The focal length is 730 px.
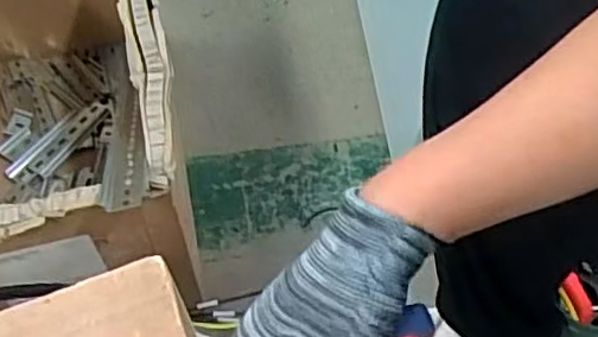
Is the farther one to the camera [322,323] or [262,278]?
[262,278]

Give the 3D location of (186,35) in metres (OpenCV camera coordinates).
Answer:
(-0.158, -0.188, 1.016)

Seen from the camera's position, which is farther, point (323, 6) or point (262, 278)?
point (323, 6)

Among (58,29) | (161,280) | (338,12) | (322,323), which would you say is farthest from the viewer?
(338,12)

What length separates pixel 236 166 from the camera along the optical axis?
901mm

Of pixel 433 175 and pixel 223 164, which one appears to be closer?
pixel 433 175

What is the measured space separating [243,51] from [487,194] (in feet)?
2.278

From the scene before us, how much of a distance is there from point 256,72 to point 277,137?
10.2 cm

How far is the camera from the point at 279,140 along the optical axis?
92.8cm

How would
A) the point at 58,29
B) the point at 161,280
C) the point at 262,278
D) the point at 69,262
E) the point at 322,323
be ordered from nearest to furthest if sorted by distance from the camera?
1. the point at 322,323
2. the point at 161,280
3. the point at 69,262
4. the point at 262,278
5. the point at 58,29

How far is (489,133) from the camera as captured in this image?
0.340 meters

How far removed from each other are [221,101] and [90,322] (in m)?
0.512

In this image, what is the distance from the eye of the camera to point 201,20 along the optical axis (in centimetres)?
104.2

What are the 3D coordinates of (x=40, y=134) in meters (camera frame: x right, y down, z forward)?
(-0.324, -0.043, 0.916)

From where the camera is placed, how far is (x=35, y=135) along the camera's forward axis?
3.006 ft

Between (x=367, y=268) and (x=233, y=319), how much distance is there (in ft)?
1.225

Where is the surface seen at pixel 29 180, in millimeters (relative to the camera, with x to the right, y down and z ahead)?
(-320, 14, 868)

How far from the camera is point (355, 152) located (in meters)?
0.908

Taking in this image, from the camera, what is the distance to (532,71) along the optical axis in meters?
0.348

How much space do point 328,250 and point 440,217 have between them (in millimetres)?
57

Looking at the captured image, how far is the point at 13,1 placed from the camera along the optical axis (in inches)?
35.64

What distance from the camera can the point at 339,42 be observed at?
3.305 ft
